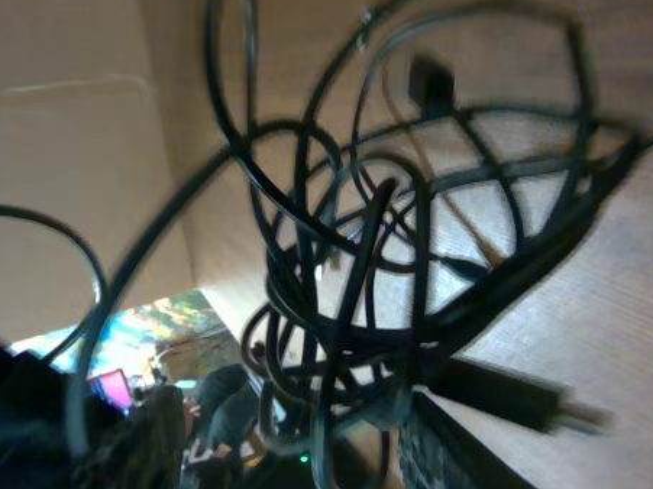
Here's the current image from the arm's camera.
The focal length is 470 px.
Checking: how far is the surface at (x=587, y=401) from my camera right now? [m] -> Depth: 0.197 metres.
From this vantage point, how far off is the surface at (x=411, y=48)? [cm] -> Maybe 23.5 centimetres.
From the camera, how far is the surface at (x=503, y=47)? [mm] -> Maybe 190 millimetres.
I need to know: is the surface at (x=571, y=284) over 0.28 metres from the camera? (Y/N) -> N
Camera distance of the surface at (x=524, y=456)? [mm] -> The depth is 235 millimetres.
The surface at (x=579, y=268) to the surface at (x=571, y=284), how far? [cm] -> Around 0.9 centimetres.
